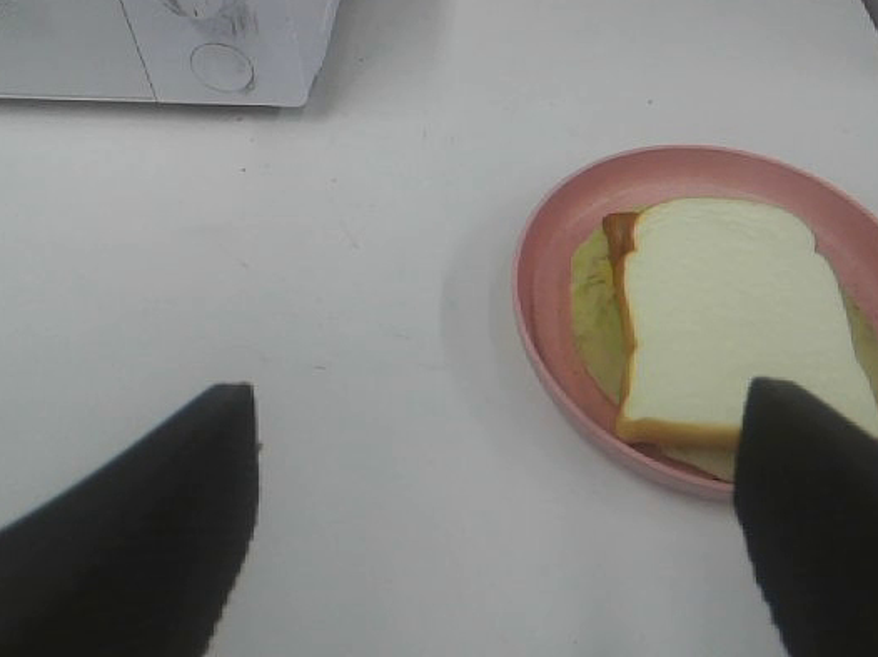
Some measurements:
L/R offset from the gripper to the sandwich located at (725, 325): 4 inches to the right
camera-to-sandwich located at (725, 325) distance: 14 inches
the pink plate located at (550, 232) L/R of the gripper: Right
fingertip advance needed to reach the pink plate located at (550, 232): 12 inches
